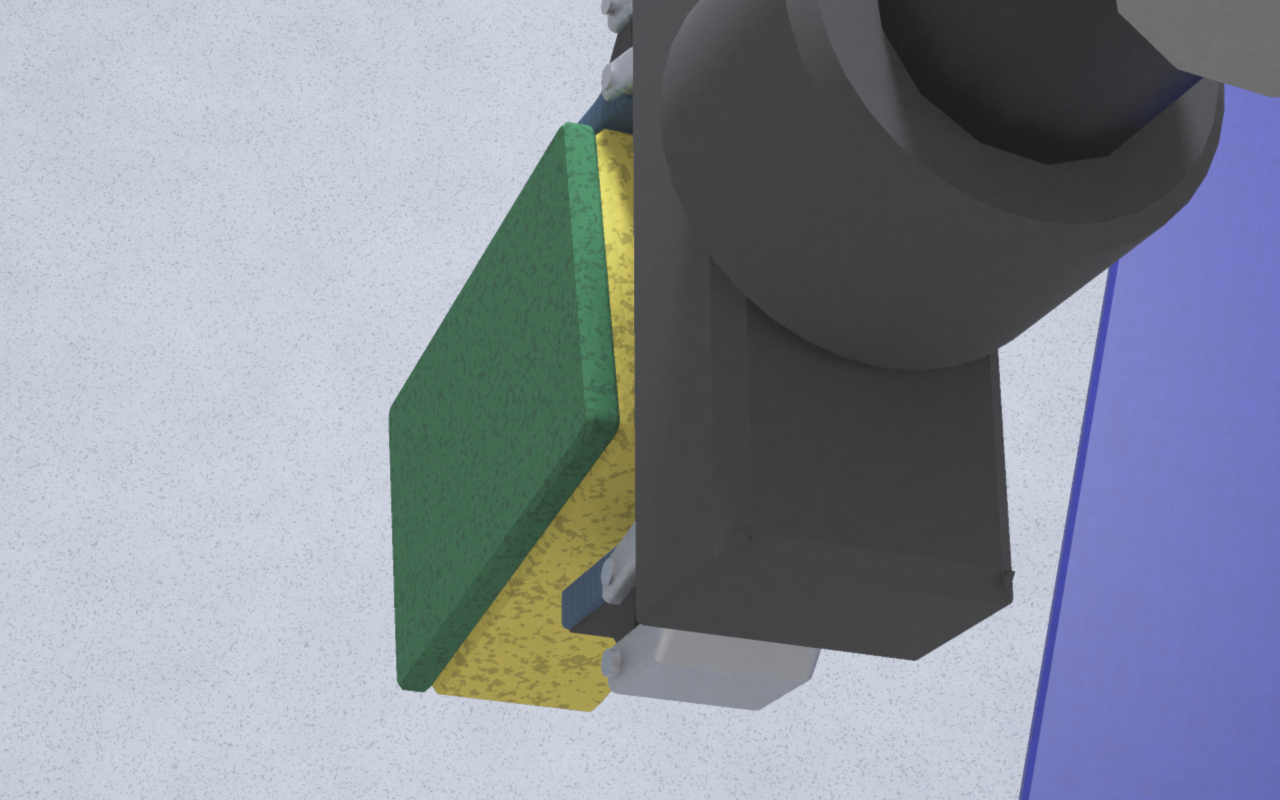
If I'm looking through this camera, how far away is point (1082, 199)?
Answer:
around 0.368 metres
How far back from the lens is point (649, 780)?
Answer:
around 1.593 metres
Give me the depth of point (655, 124).
Answer:
around 0.432 metres
Which sits closer to the camera, point (392, 17) or point (734, 376), in this frame?
Answer:
point (734, 376)
In this picture, how far from the camera is point (1246, 184)?
Answer:
around 0.869 metres
distance from camera to point (700, 346)?
Answer:
around 0.401 metres
